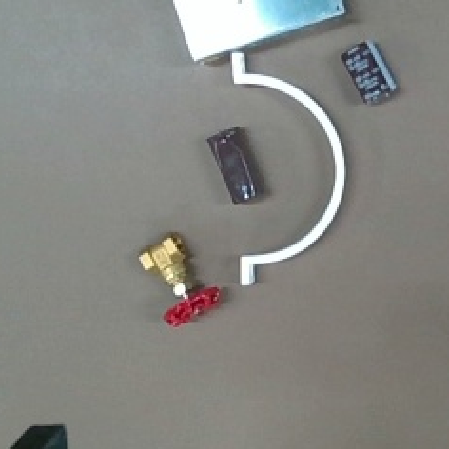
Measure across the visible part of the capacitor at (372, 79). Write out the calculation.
Actual size ≈ 5.4 cm
Edges: (355, 44), (384, 102)
Apparent size = √((384 − 355)² + (102 − 44)²) = 65 px
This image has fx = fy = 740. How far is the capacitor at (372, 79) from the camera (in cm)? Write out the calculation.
Depth = focal length × actual size ÷ apparent size = 740 × 5.4 ÷ 65 = 61.5 cm
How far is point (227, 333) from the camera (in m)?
0.662
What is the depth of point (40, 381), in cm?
66.9
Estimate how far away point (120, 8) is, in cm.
63.0
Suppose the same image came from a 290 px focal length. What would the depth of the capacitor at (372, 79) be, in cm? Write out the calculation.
Depth = focal length × actual size ÷ apparent size = 290 × 5.4 ÷ 65 = 24.1 cm
